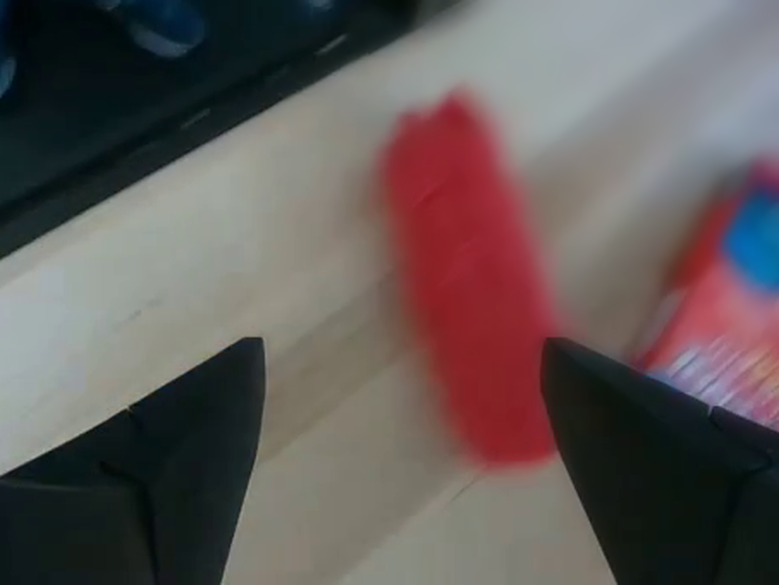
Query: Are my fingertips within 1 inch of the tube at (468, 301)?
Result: No.
